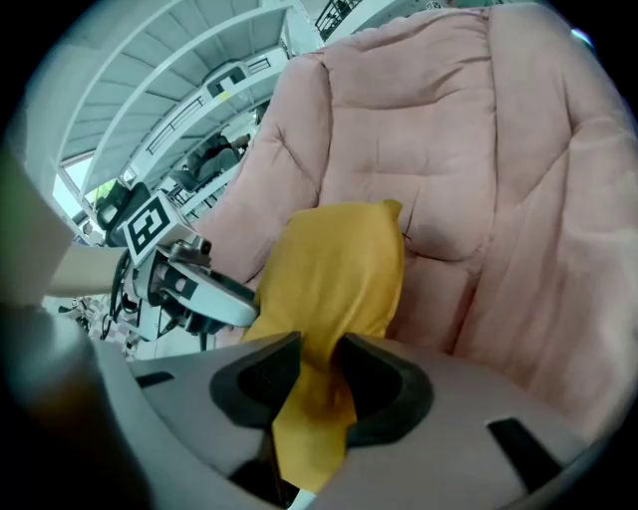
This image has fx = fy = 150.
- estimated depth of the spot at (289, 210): 339 millimetres
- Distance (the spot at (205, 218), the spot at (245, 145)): 1712 millimetres
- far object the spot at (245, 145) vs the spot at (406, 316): the spot at (245, 145)
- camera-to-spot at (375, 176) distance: 291 millimetres
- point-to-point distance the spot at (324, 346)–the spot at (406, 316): 144 millimetres
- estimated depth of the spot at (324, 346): 105 millimetres
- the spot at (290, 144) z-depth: 309 millimetres
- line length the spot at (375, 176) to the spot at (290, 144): 214 millimetres
